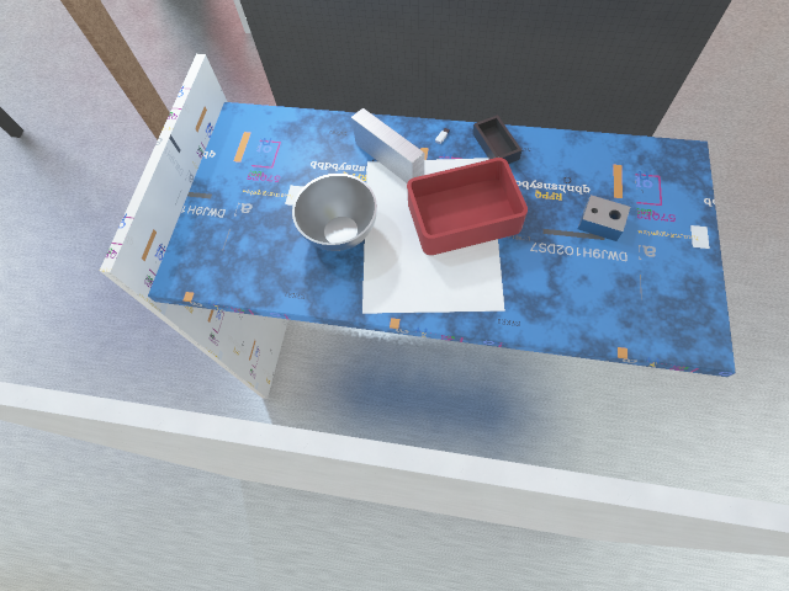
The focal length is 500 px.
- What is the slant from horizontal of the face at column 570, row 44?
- About 90 degrees
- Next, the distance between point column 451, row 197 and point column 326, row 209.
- About 25 cm
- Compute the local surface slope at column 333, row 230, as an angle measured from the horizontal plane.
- About 0 degrees
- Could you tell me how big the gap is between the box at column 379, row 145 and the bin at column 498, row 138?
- About 14 cm
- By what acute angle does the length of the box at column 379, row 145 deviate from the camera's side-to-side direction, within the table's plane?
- About 45 degrees
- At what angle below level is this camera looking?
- About 65 degrees
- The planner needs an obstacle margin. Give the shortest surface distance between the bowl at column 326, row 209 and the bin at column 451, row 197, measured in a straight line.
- About 7 cm
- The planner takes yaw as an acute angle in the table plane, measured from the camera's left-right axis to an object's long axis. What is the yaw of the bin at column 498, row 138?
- About 67 degrees
